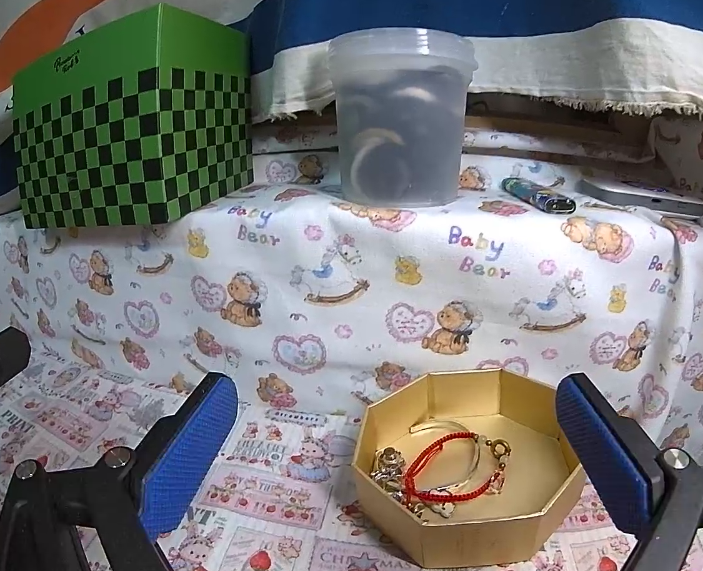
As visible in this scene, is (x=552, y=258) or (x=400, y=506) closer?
(x=400, y=506)

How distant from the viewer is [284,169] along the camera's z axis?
1.020 feet

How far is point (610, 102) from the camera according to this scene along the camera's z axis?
0.161 meters

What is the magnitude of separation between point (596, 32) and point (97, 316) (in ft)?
1.363

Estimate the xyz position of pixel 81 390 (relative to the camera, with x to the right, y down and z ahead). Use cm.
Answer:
(-23.4, 9.2, 26.1)

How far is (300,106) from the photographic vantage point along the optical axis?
0.237m

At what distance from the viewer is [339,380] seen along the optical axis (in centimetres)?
24.9

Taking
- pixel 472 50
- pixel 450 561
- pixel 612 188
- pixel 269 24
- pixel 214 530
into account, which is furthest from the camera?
pixel 269 24

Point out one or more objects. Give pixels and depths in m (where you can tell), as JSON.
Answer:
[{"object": "gold octagonal box", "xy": [470, 525], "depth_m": 0.125}, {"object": "lighter", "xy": [538, 197], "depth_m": 0.211}, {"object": "red cord bracelet", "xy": [442, 468]}, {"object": "lidded clear plastic tub", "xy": [401, 119]}, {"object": "green checkered box", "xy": [135, 137], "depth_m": 0.185}]

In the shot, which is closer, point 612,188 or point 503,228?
point 503,228

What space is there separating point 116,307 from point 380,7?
0.973ft

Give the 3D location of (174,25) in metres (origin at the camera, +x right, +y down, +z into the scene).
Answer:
(-0.109, -0.147, 0.169)

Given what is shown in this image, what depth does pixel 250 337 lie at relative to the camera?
0.247 m

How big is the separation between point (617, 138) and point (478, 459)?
1.005ft

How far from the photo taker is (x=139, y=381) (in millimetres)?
284

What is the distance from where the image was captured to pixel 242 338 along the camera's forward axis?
0.816ft

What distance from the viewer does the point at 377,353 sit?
0.771 feet

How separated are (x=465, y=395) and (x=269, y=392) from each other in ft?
0.450
